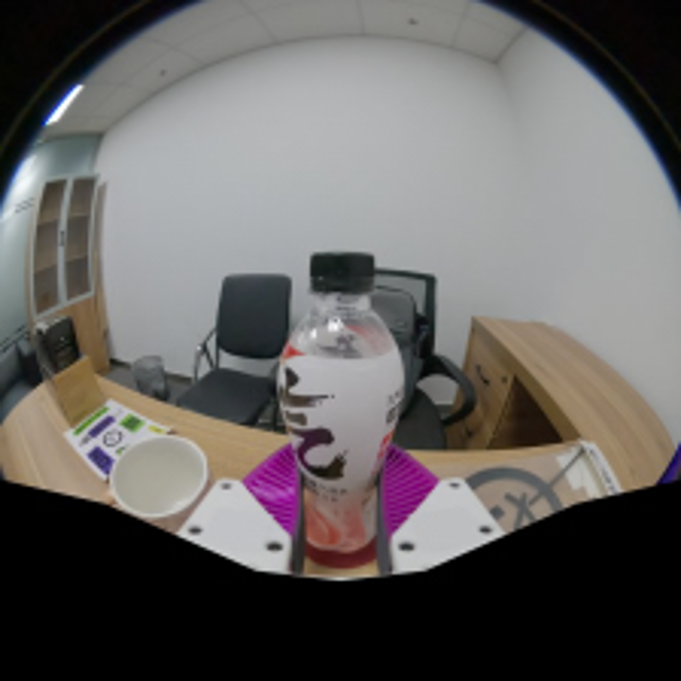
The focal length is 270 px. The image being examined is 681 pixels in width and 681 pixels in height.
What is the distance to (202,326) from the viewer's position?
1.55 metres

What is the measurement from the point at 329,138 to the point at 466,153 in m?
0.74

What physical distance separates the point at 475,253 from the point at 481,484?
1.26m

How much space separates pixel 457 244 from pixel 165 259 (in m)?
1.78

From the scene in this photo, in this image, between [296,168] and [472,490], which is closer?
[472,490]

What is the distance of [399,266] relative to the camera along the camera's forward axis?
128.6 centimetres

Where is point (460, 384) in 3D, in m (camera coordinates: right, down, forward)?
(0.366, 0.137, 0.750)

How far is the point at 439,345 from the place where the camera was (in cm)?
138.4

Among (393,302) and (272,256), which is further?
(272,256)

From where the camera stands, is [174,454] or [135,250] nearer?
[174,454]

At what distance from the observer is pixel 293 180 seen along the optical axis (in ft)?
3.96

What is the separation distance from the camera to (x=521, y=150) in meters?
0.93

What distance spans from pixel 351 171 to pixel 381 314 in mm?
835

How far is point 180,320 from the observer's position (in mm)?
1557

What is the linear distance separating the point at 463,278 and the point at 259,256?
3.588 feet

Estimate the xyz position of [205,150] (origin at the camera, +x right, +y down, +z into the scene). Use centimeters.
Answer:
(-85.6, -119.3, 117.3)

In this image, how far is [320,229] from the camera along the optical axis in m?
1.28

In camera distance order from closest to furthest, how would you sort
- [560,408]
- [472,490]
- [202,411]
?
[472,490]
[560,408]
[202,411]

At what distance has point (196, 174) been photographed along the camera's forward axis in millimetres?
1232

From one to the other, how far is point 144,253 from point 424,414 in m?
2.00

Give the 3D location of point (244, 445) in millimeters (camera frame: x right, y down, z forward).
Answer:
(-122, 134, 303)

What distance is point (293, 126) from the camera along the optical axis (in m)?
1.09

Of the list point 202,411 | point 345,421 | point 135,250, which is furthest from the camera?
point 135,250
